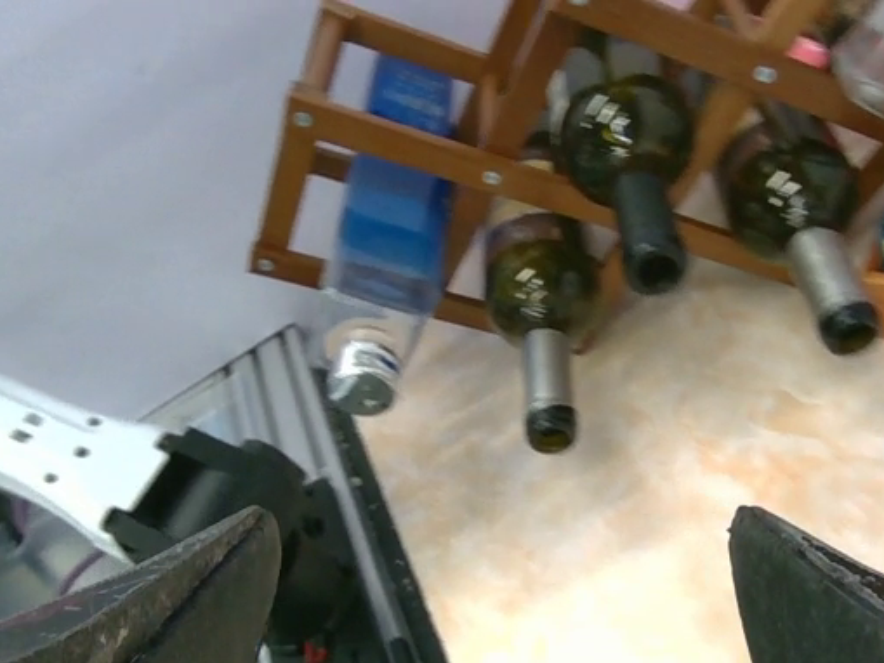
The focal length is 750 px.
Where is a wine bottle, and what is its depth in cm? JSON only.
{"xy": [787, 174], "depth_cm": 40.3}
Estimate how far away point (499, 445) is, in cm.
51.1
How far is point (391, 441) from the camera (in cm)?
55.4
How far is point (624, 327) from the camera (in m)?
0.532
